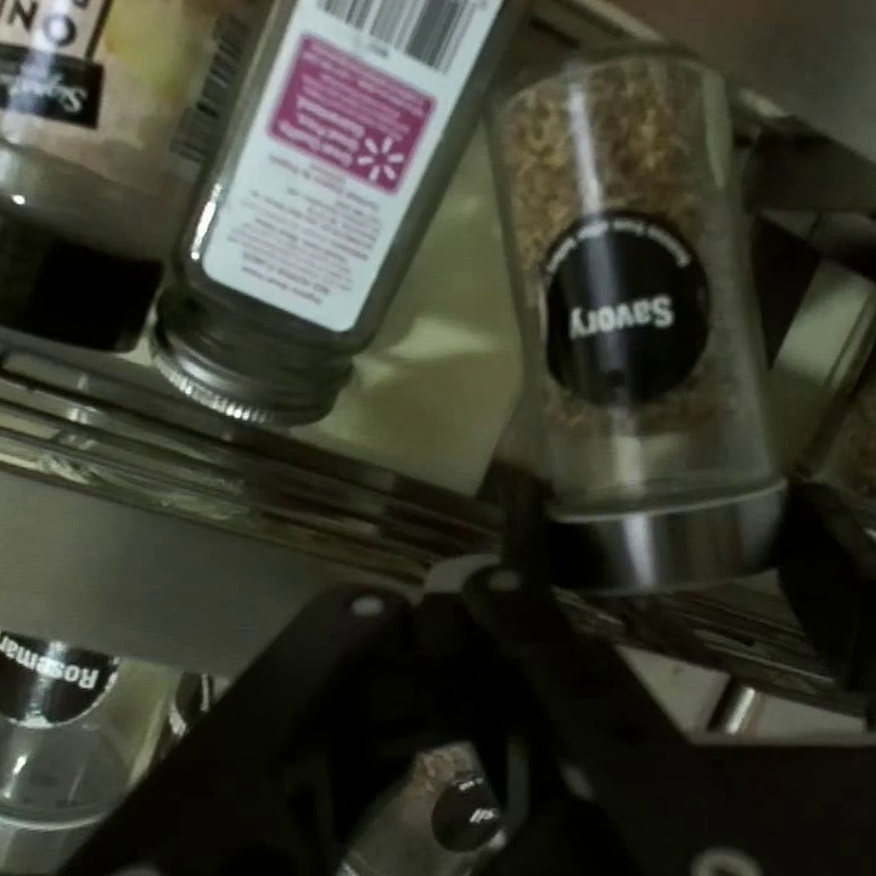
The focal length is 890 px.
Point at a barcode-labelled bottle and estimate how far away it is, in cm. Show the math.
Position in the image: (333, 184)
Endpoints: (216, 141), (425, 231)
Apparent size = √((425 - 216)² + (231 - 141)²) = 228 px
Actual size ≈ 4.0 cm
Depth = focal length · actual size / apparent size = 890 · 4.0 / 228 = 15.6 cm
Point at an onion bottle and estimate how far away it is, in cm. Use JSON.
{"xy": [66, 158], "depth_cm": 15.5}
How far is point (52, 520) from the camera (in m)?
0.132
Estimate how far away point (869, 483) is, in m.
0.198
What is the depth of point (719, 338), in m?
0.146
